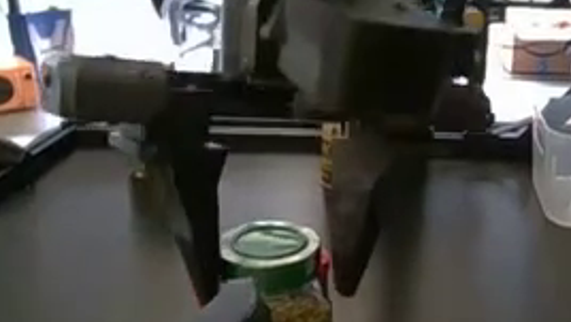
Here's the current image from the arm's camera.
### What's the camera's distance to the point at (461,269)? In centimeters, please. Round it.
About 51cm from the camera.

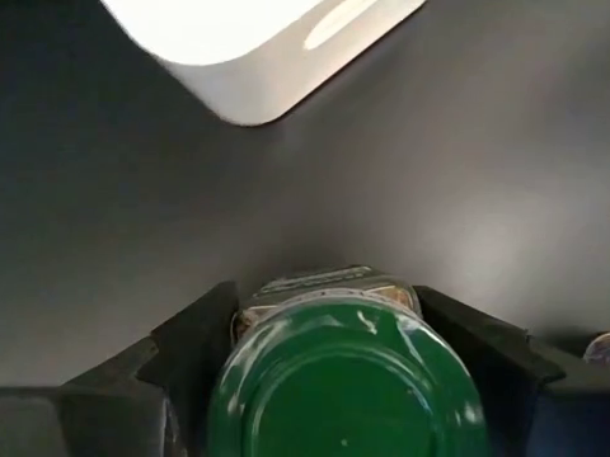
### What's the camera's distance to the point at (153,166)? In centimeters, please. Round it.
About 19cm from the camera.

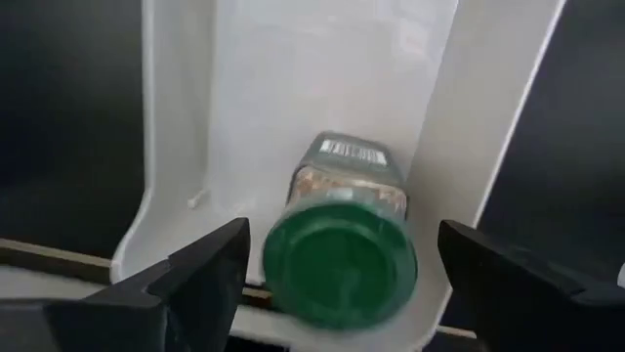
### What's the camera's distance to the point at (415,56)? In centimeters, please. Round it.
About 17cm from the camera.

